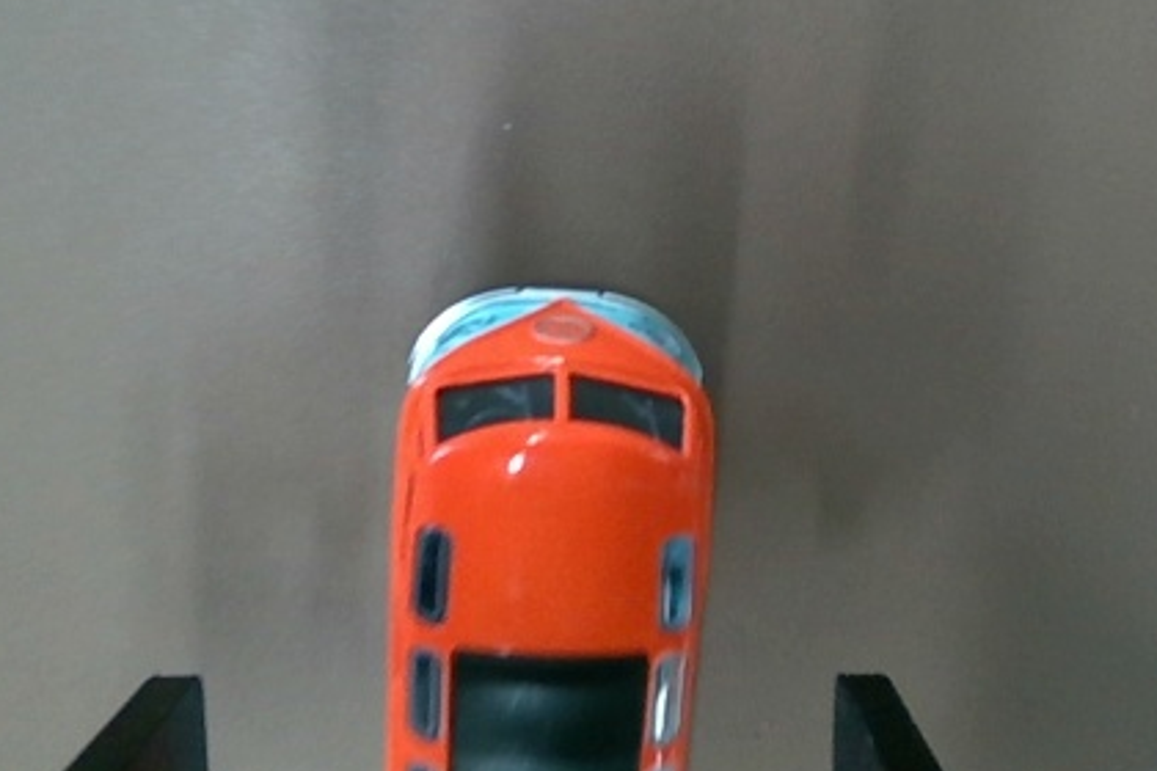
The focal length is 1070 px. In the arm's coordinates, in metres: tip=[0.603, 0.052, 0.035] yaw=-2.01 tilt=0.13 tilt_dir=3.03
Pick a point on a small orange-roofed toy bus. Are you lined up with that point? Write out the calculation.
Small orange-roofed toy bus: at (560, 430)
Spot straight below the gripper: (522, 696)
Gap right in the picture ~ 0.007 m
Gap up in the picture ~ 0.045 m
Picture right, in the arm's axes = (cos(yaw), sin(yaw)) = (cos(-2.01), sin(-2.01)) = (-0.425, -0.905)
Picture up, in the arm's axes = (-sin(yaw), cos(yaw)) = (0.905, -0.425)
Move = gap right * picture right + gap up * picture up = 0.007 * (-0.425, -0.905) + 0.045 * (0.905, -0.425) = (0.038, -0.025) m
Goal = tip + move = (0.603, 0.052) + (0.038, -0.025) = (0.641, 0.027) m
Length of the move = sqrt(0.038**2 + (-0.025)**2) = 0.045 m
Lined up (within 0.02 m)? 0.045 >= 0.02, so no
